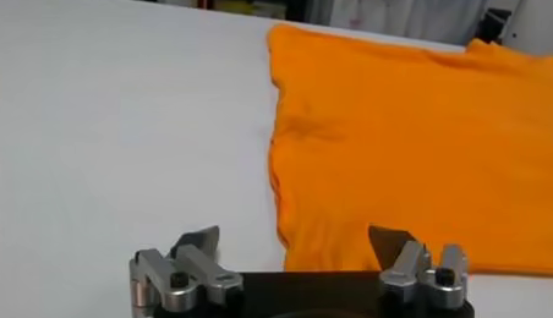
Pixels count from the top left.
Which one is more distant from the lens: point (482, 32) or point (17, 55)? It's point (482, 32).
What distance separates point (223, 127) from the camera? That's 34.8 centimeters.
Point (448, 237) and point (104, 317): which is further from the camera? Looks like point (448, 237).
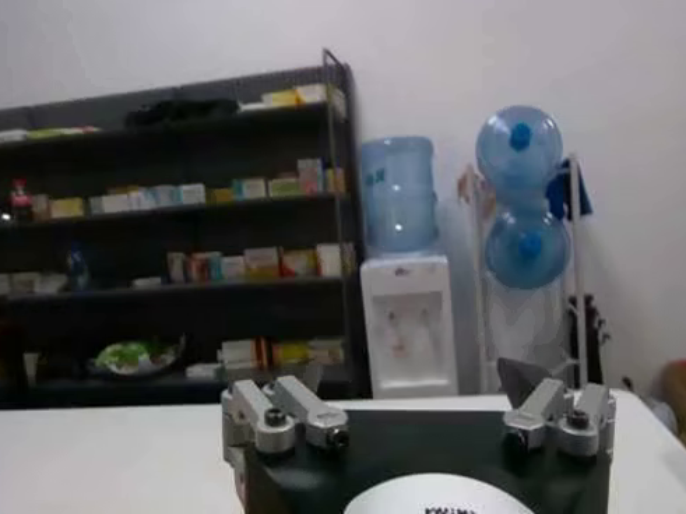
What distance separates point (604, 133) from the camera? That's 166.8 centimeters.
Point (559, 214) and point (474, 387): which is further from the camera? Looks like point (474, 387).
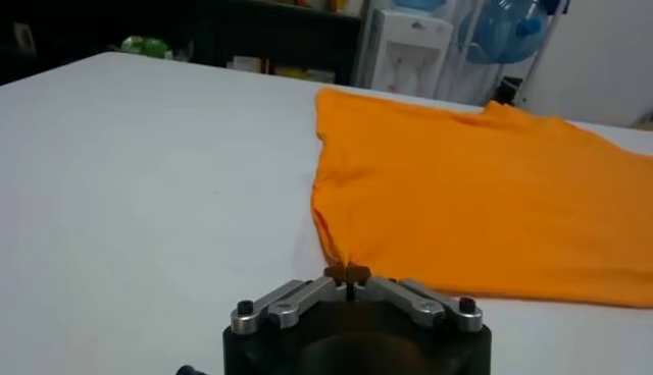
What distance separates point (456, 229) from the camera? That's 30.3 centimeters.
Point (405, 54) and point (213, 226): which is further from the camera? Looks like point (405, 54).
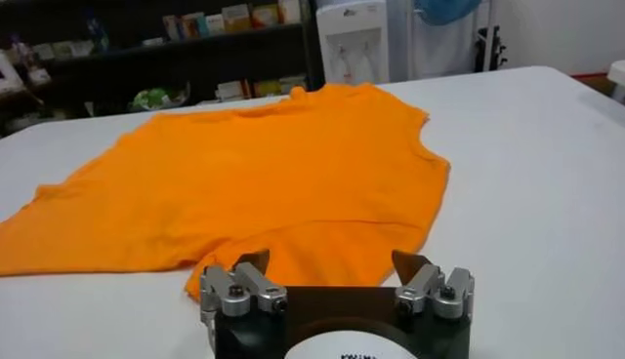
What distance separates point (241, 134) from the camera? That's 53.5 centimeters.
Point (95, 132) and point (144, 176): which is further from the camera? Looks like point (95, 132).
